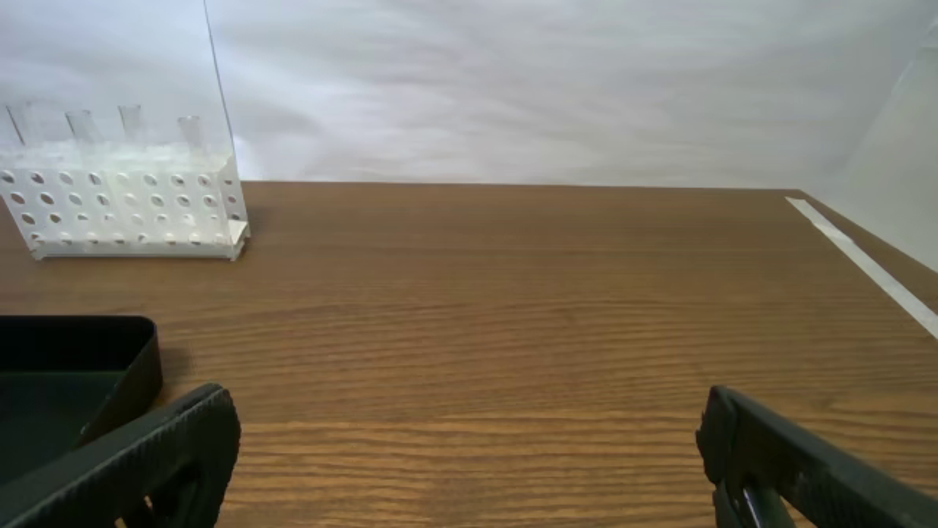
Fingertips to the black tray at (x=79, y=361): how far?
About 33 cm.

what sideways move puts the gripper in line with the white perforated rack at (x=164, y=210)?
29 cm to the left.

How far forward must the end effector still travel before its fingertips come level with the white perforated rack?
About 29 cm.

